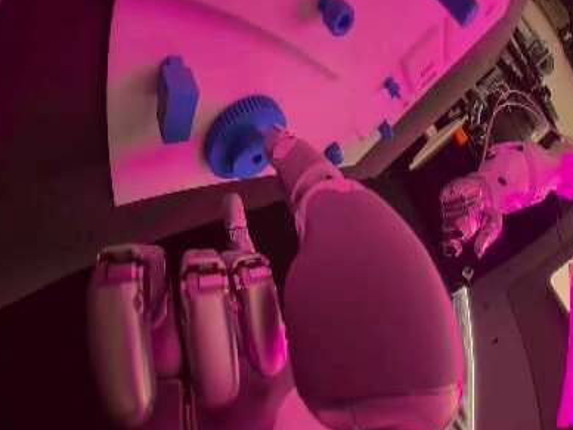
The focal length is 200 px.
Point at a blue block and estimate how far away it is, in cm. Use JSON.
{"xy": [177, 98], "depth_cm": 5.9}
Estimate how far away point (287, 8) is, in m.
0.063
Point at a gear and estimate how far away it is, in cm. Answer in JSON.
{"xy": [245, 135], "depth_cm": 11.6}
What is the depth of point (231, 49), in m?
0.079
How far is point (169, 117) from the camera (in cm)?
6.3
